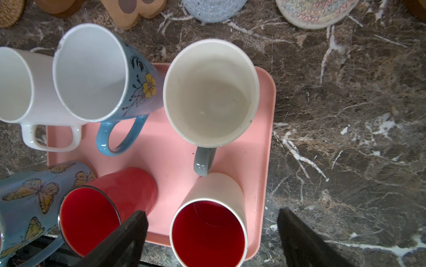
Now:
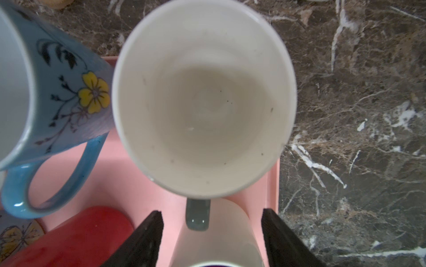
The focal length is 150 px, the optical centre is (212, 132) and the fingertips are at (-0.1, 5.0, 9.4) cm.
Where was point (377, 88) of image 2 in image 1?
[360, 100]
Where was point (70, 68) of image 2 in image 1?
[141, 71]
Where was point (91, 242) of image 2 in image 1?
[131, 185]
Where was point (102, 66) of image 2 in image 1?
[153, 69]
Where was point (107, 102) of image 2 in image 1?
[154, 92]
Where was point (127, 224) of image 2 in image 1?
[153, 183]
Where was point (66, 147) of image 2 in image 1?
[130, 116]
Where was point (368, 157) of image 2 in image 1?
[349, 157]
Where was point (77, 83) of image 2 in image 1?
[143, 79]
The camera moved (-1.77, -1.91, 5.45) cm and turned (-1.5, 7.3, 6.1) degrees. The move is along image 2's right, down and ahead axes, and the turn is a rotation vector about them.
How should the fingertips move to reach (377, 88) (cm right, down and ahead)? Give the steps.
In image 1: (360, 100)
Lens distortion: small
Corrected for the turn = (360, 100) rotated by (1.5, -7.3, -6.1) degrees = (323, 86)
Parallax in x = 323 - 377 = -54 px
Pixels from centre = 323 - 212 = 111 px
Depth = (focal length * move right - pixels from centre * move ahead) / parallax = (150 * (-1.77) - 111 * 5.45) / (-54) = (-265.5 - 604.95) / (-54) = -870.45 / (-54) = 16.1 cm
Right of the camera ~ 17.7 cm
Down from the camera ~ -4.4 cm
Offset = (right, down, depth) - fingertips = (17.7, -4.4, 16.1) - (-0.1, 5.0, 9.4) = (17.8, -9.4, 6.7) cm
Between the fingers? no
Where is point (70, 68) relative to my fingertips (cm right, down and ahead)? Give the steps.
In image 1: (141, 71)
Lens distortion: small
Corrected for the turn = (141, 71) rotated by (1.5, -7.3, -6.1) degrees = (108, 71)
Parallax in x = 108 - 70 = 38 px
Pixels from centre = 108 - 212 = -104 px
Depth = (focal length * move right - pixels from centre * move ahead) / parallax = (150 * (-1.77) - (-104) * 5.45) / 38 = (-265.5 - (-566.8)) / 38 = 301.3 / 38 = 7.9 cm
Right of the camera ~ -7.5 cm
Down from the camera ~ -3.1 cm
Offset = (right, down, depth) - fingertips = (-7.5, -3.1, 7.9) - (-0.1, 5.0, 9.4) = (-7.4, -8.1, -1.5) cm
Between the fingers? no
